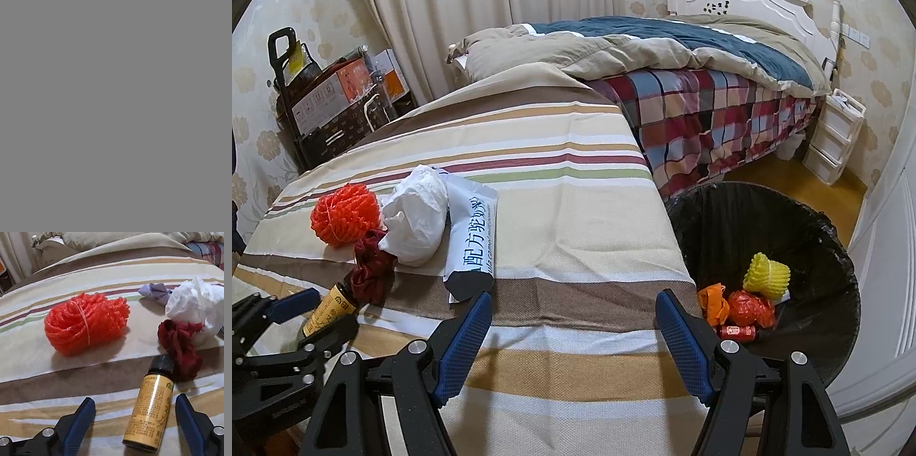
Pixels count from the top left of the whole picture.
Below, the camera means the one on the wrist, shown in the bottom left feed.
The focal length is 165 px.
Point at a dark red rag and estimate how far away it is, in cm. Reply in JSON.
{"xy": [179, 344], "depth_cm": 12.2}
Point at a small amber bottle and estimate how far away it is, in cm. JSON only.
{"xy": [150, 411], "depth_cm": 9.7}
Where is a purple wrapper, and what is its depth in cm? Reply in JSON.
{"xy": [155, 290], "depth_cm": 18.0}
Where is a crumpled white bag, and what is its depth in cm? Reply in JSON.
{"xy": [197, 307], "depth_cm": 12.5}
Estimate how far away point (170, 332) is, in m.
0.130
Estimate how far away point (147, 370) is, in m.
0.140
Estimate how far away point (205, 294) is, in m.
0.122
